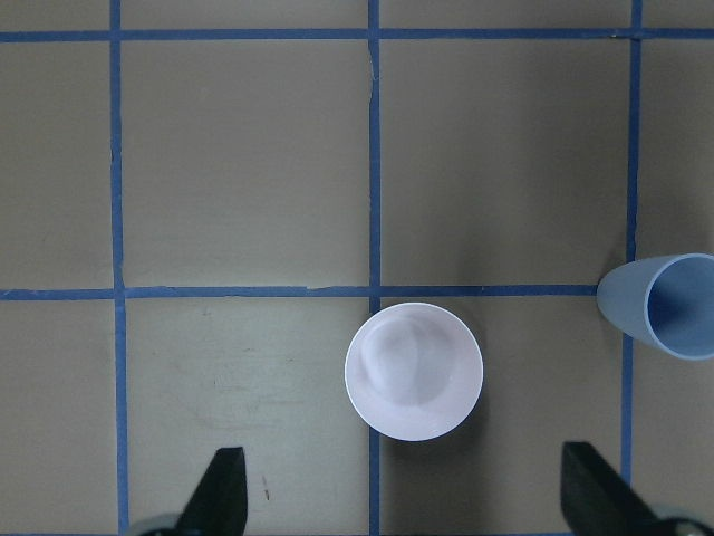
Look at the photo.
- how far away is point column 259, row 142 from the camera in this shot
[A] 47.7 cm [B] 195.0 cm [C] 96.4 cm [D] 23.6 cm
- A
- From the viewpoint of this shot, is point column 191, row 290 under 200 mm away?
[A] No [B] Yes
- A
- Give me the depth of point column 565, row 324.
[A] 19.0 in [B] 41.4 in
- A
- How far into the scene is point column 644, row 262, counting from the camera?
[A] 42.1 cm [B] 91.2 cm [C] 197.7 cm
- A
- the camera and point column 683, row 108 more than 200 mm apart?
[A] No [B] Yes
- B
